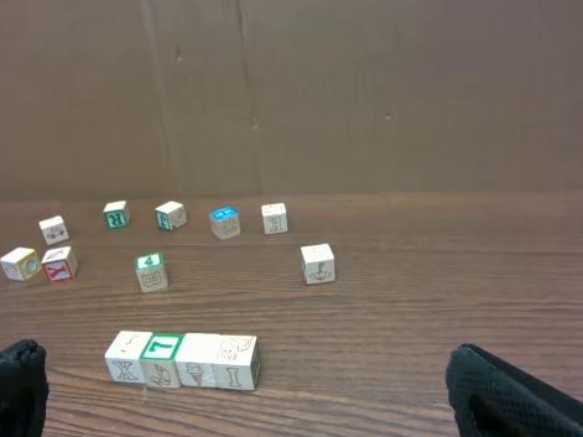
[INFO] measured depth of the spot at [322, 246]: 42.6 cm.
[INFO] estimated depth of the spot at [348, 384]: 30.7 cm.
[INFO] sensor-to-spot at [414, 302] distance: 38.5 cm.
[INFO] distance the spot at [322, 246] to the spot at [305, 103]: 24.4 cm.
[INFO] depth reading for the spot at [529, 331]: 34.3 cm.
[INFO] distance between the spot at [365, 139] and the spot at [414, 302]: 27.6 cm.
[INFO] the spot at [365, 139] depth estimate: 58.3 cm.
